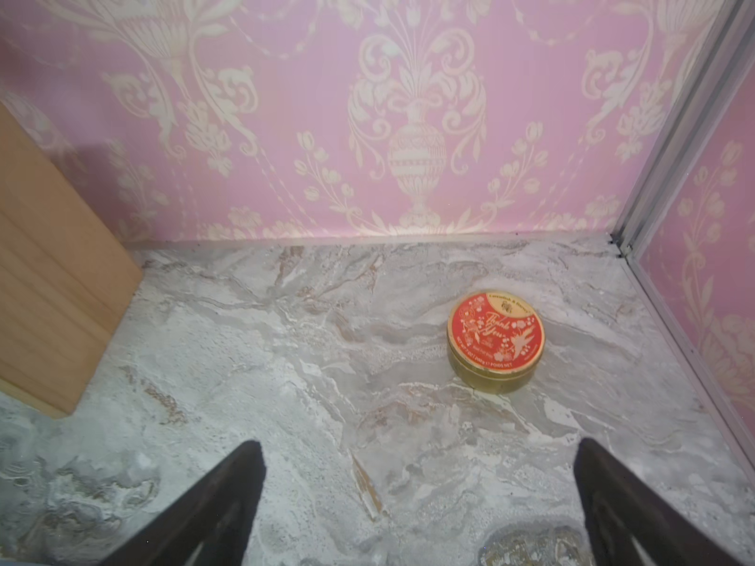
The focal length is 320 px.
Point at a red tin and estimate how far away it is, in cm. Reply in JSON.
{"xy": [497, 337], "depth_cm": 31.8}
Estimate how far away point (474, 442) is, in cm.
29.0
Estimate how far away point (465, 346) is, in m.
0.313
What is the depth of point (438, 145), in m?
0.421
